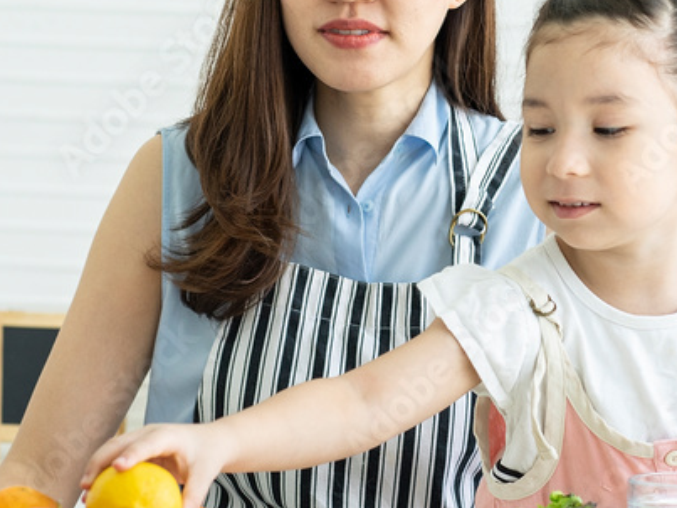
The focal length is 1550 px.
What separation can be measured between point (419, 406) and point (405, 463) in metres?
0.33

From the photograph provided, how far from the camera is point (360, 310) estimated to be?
1.86 meters

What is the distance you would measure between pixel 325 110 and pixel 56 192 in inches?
91.2

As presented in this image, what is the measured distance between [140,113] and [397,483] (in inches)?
97.8

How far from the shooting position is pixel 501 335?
1.58 m

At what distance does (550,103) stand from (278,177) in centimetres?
43

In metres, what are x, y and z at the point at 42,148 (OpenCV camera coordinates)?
(-0.77, -0.28, 4.19)

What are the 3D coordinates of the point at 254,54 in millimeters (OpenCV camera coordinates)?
(-100, -238, 1869)

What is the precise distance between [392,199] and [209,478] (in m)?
0.74

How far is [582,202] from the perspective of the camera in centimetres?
152

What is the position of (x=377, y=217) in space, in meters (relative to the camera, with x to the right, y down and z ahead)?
(0.05, -0.04, 1.94)

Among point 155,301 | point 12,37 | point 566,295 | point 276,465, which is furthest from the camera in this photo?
point 12,37

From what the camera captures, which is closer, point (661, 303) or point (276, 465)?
point (276, 465)

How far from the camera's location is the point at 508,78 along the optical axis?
147 inches

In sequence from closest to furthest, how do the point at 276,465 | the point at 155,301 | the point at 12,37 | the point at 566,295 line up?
the point at 276,465
the point at 566,295
the point at 155,301
the point at 12,37

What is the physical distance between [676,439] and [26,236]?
9.45ft

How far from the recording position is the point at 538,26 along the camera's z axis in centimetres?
163

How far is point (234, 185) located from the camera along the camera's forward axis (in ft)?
6.09

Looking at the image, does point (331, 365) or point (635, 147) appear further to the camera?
point (331, 365)

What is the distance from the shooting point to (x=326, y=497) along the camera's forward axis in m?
1.82

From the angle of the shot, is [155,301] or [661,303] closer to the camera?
[661,303]

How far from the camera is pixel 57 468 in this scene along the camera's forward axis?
1854 millimetres

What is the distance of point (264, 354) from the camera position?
1865 mm
